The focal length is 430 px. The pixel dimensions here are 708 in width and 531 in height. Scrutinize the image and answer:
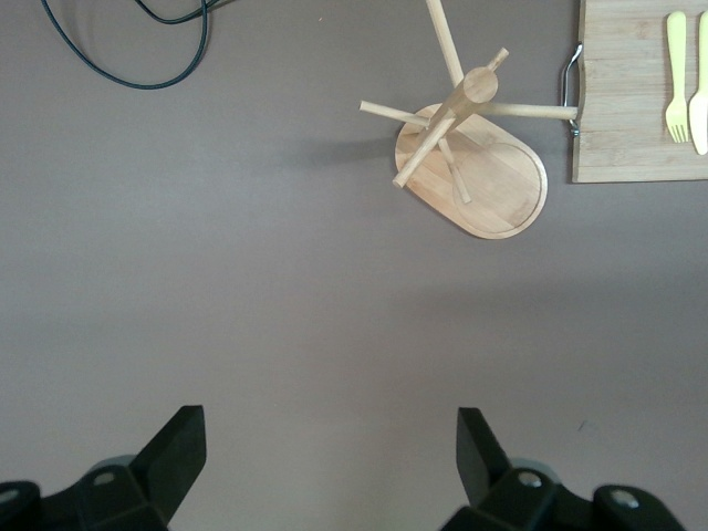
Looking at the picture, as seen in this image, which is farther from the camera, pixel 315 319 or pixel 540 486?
pixel 315 319

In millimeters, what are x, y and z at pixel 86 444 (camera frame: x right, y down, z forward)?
(-420, 270, 660)

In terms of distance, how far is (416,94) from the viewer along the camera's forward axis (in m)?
0.575

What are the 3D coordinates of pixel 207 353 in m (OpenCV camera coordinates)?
(-0.222, 0.123, 0.634)

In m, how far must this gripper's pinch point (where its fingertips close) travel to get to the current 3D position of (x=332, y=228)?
0.456

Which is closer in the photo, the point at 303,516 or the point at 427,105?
the point at 427,105

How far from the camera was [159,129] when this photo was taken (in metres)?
0.587

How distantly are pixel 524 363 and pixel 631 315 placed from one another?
166 millimetres

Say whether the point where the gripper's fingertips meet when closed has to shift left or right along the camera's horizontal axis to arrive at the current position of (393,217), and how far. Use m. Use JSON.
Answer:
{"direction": "right", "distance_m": 0.060}

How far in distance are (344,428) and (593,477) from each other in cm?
39.0

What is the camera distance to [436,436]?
64.7 cm

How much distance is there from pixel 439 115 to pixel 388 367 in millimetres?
378

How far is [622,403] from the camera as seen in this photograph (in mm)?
634

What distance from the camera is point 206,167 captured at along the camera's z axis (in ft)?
1.948

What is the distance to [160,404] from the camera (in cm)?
64.8

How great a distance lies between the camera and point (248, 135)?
586mm

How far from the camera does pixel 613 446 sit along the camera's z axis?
645mm

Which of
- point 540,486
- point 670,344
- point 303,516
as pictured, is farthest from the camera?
point 303,516

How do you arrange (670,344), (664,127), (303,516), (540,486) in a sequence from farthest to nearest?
(303,516) > (670,344) > (664,127) > (540,486)

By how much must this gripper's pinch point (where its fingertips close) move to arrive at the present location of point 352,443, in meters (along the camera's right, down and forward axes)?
(0.002, 0.201, 0.487)

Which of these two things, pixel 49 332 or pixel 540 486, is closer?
pixel 540 486

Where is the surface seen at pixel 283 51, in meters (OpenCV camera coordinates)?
(-0.099, -0.292, 0.570)

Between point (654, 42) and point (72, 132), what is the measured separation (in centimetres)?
78.3

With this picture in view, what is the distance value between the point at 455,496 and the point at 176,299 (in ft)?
1.704

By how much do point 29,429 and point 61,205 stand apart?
1.161 ft

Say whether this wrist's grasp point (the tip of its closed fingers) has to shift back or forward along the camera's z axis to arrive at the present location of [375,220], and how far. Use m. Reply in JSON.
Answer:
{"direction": "forward", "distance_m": 0.436}

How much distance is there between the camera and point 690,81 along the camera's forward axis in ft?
1.793
